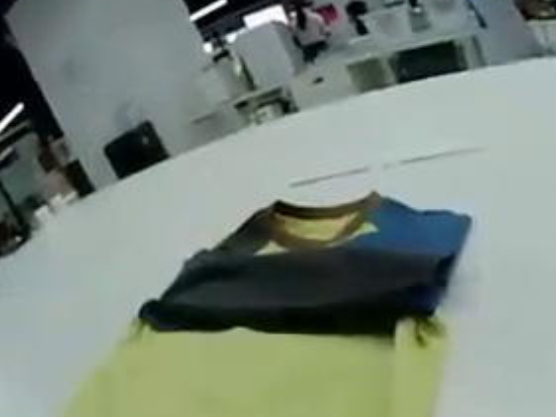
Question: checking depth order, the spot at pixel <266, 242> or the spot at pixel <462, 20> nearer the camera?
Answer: the spot at pixel <266, 242>

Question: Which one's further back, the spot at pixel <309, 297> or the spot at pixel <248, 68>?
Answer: the spot at pixel <248, 68>

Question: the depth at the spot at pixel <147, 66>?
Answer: 305.5 cm

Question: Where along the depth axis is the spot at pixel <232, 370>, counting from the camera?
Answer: 30.2 cm

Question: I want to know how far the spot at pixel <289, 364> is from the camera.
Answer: 28.5 cm

